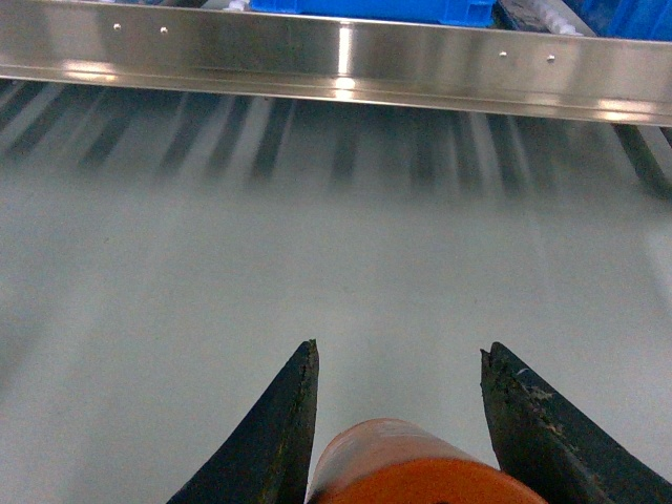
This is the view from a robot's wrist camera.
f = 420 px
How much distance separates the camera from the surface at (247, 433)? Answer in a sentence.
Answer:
The camera sees the surface at (247, 433) at a depth of 7.1 cm.
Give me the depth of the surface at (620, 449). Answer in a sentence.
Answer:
The camera sees the surface at (620, 449) at a depth of 6.4 cm.
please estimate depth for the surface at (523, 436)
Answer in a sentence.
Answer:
The camera is separated from the surface at (523, 436) by 7.2 cm.
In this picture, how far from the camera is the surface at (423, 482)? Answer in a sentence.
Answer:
The distance between the camera and the surface at (423, 482) comes out to 5.9 cm.
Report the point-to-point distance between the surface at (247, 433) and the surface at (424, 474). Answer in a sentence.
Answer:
The estimated distance from the surface at (424, 474) to the surface at (247, 433) is 3.0 cm.
